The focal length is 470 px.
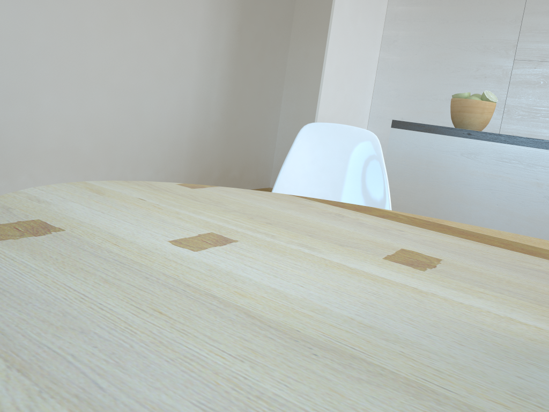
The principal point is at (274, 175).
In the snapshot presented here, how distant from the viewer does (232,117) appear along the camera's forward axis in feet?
15.9

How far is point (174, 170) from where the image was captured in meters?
4.31

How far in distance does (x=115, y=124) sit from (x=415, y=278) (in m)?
3.42

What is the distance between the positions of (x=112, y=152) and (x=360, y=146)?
2.65 m

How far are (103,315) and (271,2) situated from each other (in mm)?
5022

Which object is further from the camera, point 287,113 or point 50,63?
point 287,113

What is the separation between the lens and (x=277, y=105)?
18.0 ft

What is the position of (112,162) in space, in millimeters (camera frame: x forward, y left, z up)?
(3726, 1273, 108)

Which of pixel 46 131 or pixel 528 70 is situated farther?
pixel 528 70

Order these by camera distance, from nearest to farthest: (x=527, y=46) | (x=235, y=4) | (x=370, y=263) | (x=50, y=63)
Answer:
(x=370, y=263)
(x=50, y=63)
(x=527, y=46)
(x=235, y=4)

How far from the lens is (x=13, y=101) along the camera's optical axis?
301 centimetres

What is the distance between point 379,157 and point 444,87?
2720 millimetres

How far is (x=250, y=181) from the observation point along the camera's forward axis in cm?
532

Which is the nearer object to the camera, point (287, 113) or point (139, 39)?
point (139, 39)

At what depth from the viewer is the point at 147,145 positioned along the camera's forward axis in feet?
13.1

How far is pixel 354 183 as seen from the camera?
155cm

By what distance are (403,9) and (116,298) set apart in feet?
13.7

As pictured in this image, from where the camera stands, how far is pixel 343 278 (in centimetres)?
57

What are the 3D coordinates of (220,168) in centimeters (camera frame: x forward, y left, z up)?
(485, 55, 8)

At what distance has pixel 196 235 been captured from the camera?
2.19ft

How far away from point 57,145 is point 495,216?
2804 mm

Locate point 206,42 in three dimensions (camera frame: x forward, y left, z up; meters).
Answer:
(4.34, 0.62, 1.22)

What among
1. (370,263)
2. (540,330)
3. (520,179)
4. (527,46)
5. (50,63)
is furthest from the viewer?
(527,46)
